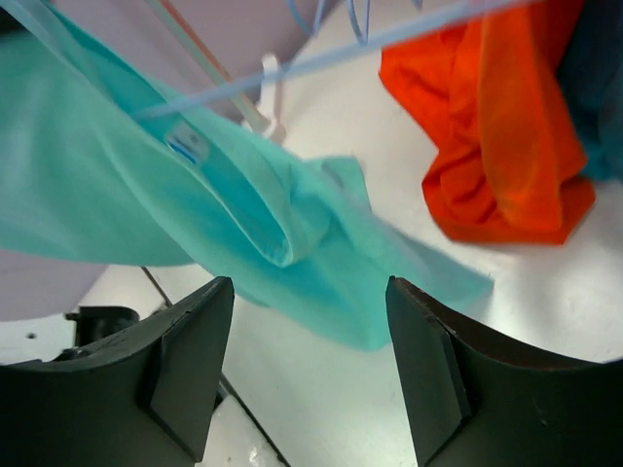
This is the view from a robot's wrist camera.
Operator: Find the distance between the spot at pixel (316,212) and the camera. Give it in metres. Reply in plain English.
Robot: Seen from the camera, the spot at pixel (316,212) lies at a depth of 0.242 m.
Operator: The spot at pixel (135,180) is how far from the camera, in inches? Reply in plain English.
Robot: The spot at pixel (135,180) lies at roughly 8.2 in from the camera.
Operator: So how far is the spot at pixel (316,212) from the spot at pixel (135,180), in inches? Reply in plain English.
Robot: The vector from the spot at pixel (316,212) to the spot at pixel (135,180) has a length of 4.2 in.
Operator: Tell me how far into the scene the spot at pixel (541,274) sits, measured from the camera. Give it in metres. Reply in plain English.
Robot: The distance from the camera to the spot at pixel (541,274) is 0.348 m.
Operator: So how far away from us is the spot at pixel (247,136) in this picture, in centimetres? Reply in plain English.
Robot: Along the camera's viewing axis, the spot at pixel (247,136) is 21.6 cm out.
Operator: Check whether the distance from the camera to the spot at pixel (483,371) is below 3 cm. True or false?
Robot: False
